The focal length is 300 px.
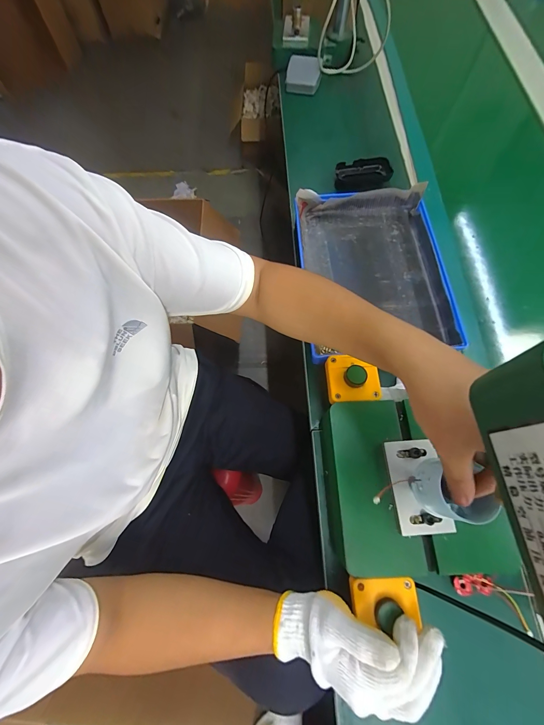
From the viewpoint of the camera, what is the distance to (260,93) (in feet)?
5.068

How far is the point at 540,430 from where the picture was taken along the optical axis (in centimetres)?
10.3

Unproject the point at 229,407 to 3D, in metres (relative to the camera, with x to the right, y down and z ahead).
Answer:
(-0.082, 0.088, 0.574)

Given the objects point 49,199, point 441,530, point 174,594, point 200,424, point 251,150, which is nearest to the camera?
point 49,199

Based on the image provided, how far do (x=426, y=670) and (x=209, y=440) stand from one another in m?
0.397

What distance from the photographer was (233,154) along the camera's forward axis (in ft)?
5.341

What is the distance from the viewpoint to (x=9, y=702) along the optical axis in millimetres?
236

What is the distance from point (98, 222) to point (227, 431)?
40.5 cm

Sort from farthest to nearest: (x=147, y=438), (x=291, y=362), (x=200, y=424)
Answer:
1. (x=291, y=362)
2. (x=200, y=424)
3. (x=147, y=438)

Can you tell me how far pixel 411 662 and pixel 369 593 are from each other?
6.1cm

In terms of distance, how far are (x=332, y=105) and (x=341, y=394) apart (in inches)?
30.56

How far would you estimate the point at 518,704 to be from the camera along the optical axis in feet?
1.106

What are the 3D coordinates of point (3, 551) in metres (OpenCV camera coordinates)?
(-0.201, 0.142, 0.223)

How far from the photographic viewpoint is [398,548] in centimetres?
32.9

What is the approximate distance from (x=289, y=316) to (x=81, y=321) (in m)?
0.203

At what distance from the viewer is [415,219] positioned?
0.550 metres

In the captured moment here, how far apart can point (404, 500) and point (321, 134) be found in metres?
0.844

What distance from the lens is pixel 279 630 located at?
12.56 inches

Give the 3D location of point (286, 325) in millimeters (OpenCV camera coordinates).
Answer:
(17, -44, 358)

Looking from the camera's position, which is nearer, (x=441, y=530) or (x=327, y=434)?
(x=441, y=530)

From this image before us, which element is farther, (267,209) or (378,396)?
(267,209)

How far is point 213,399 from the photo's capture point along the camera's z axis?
1.860 feet

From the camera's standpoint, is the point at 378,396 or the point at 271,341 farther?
the point at 271,341
